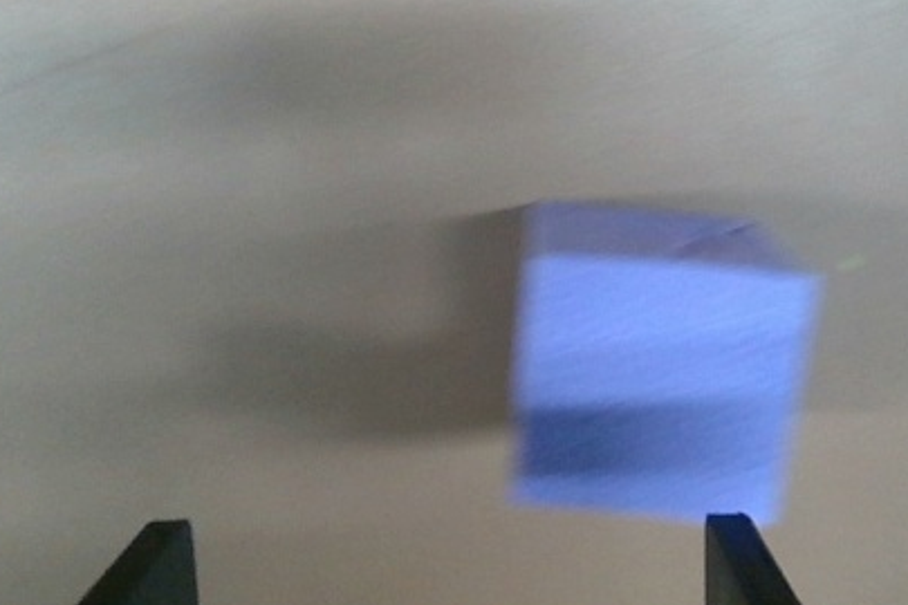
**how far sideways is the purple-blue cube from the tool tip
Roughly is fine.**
right 44 millimeters

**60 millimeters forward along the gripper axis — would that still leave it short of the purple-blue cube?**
no

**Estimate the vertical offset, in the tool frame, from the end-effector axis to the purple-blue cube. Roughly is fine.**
up 34 millimeters

